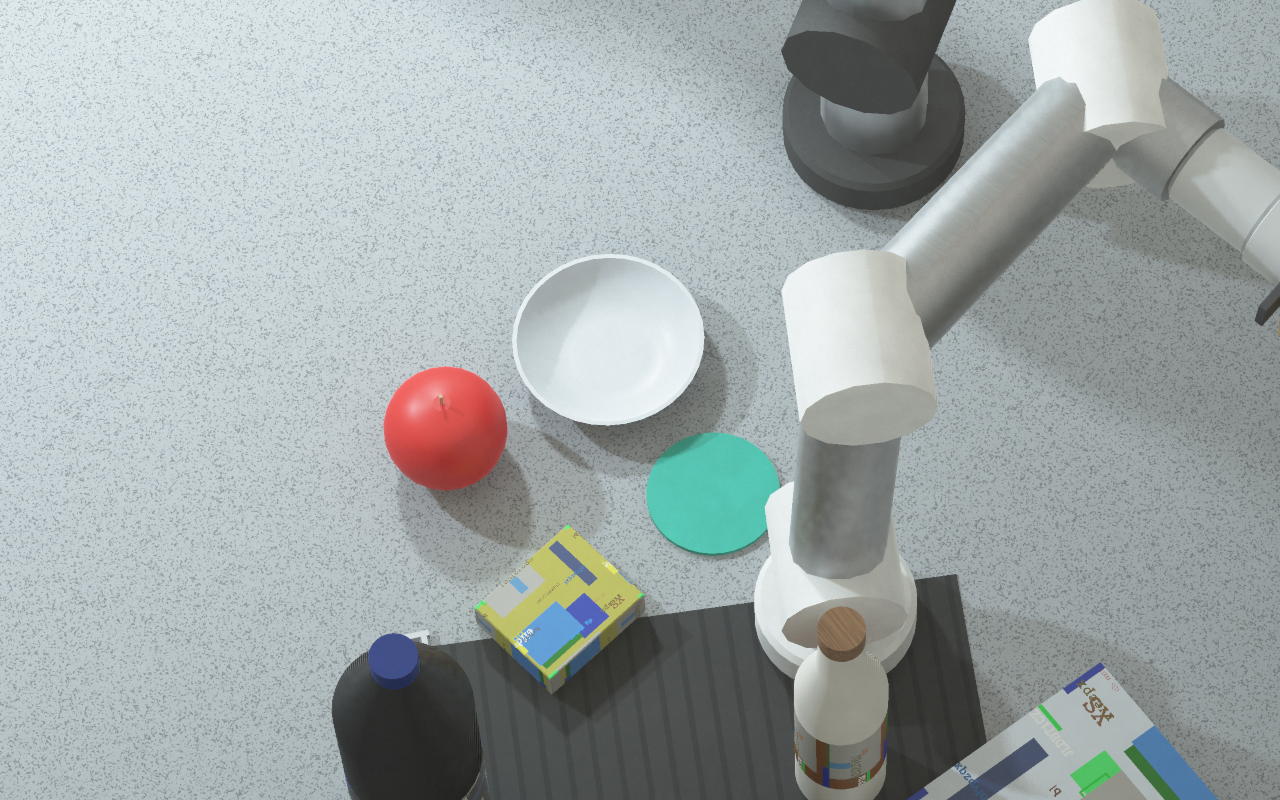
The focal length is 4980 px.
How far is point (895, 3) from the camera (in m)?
3.265
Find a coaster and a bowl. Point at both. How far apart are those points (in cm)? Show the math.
Coaster: pixel (711, 493), depth ≈ 336.5 cm
Bowl: pixel (608, 339), depth ≈ 341.9 cm
Difference in the image plane ≈ 12.6 cm
Depth difference = 341.9 - 336.5 = 5.4 cm
Distance = sqrt(difference in the image plane^2 + depth difference^2) = sqrt(12.6^2 + 5.4^2) = 13.7 cm
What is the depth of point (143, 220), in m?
3.477
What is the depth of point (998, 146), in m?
3.026
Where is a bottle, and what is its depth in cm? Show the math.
Location: (840, 713)
Edge pixels: (794, 703), (887, 703)
Apparent span = 887 - 794 = 93 px
Physical span ≈ 5.9 cm
Depth = focal length * physical span / apparent span = 4980 * 5.9 / 93 = 315.9 cm
